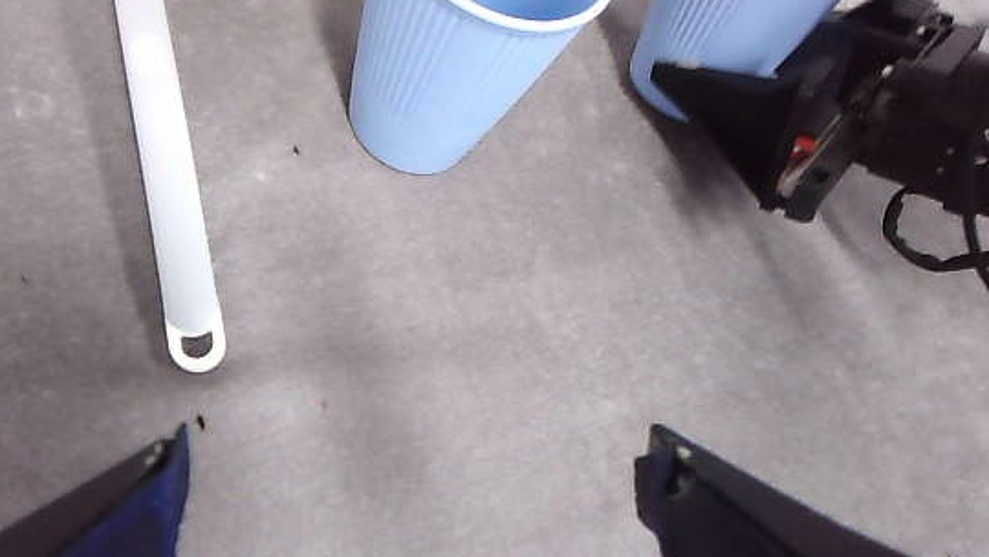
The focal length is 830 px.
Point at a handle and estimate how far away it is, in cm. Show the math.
Pixel: (149, 57)
Endpoints: (141, 171), (193, 162)
Size in the image = √((193 − 141)² + (171 − 162)²) = 53 px
Actual size ≈ 1.9 cm
Depth = focal length × actual size ÷ size in the image = 830 × 1.9 ÷ 53 = 29.8 cm
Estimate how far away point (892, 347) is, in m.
0.40
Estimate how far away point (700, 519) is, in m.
0.10
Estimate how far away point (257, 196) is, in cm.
33.1
